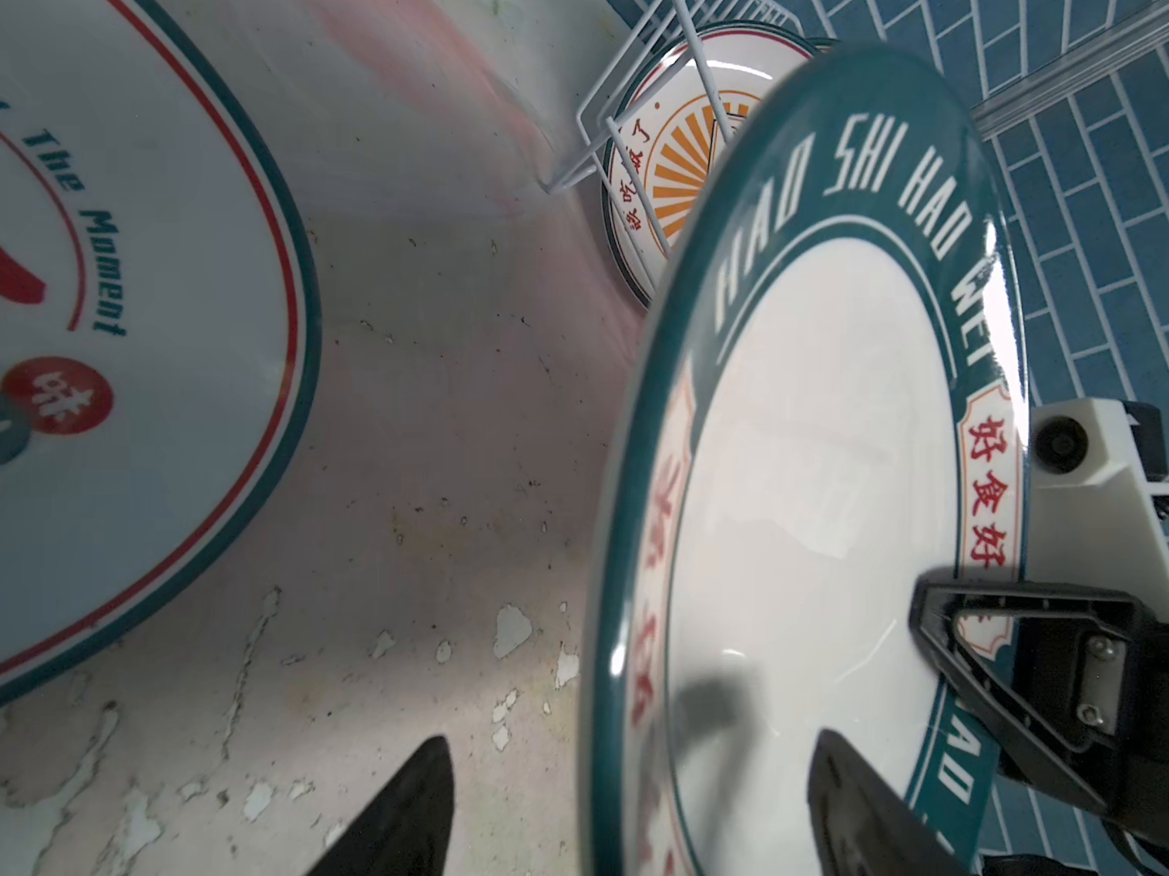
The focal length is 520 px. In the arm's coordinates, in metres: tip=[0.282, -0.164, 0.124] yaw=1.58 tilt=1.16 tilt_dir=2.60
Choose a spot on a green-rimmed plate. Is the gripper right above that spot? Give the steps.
Green-rimmed plate: at (820, 469)
Spot straight below the gripper: (332, 743)
Gap right in the image: about 0.037 m
Gap up in the image: about 0.057 m
Image right, in the arm's axes = (cos(yaw), sin(yaw)) = (cos(1.58), sin(1.58)) = (-0.009, 1.000)
Image up, in the arm's axes = (-sin(yaw), cos(yaw)) = (-1.000, -0.009)
Move = gap right * image right + gap up * image up = 0.037 * (-0.009, 1.000) + 0.057 * (-1.000, -0.009) = (-0.057, 0.036) m
New position = tip + move = (0.282, -0.164) + (-0.057, 0.036) = (0.225, -0.128) m
Length of the move = sqrt((-0.057)^2 + 0.036^2) = 0.067 m
Lined up (within 0.02 m)? 0.067 >= 0.02, so no
